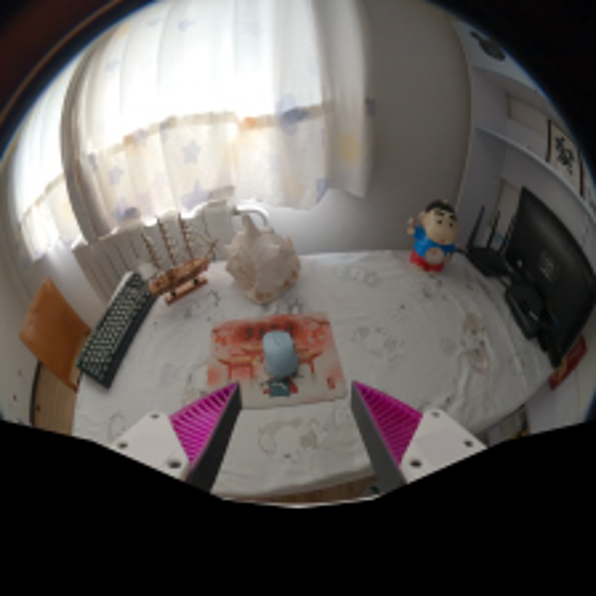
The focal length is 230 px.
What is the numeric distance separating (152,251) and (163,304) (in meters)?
0.168

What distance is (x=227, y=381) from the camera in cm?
41.0

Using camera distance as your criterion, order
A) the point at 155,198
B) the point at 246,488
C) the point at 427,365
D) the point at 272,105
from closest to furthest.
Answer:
the point at 246,488 → the point at 427,365 → the point at 272,105 → the point at 155,198

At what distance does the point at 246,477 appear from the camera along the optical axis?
0.937 ft

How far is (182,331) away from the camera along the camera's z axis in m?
0.486

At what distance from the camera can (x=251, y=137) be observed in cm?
53.7

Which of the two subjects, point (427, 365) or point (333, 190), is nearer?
point (427, 365)

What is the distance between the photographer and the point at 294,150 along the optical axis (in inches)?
21.73

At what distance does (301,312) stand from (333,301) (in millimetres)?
85

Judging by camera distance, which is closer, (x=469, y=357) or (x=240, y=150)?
(x=469, y=357)

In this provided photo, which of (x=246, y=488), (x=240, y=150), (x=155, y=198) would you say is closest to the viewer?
(x=246, y=488)

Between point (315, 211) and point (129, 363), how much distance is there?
772 millimetres

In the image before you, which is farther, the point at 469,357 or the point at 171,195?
the point at 171,195

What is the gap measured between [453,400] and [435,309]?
25.2 centimetres

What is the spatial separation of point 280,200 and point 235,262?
286mm

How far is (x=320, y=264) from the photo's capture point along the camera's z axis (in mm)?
659

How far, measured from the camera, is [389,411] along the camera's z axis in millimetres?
106

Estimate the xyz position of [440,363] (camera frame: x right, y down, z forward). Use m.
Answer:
(0.314, 0.146, 0.430)

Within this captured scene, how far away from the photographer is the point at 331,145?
643 mm

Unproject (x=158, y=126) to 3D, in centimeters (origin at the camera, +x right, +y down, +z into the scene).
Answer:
(-42.2, -51.4, 44.7)

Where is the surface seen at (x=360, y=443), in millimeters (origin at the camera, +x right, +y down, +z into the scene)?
(106, 249, 330)

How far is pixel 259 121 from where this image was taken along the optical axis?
0.506m

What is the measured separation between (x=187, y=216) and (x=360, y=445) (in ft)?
2.609
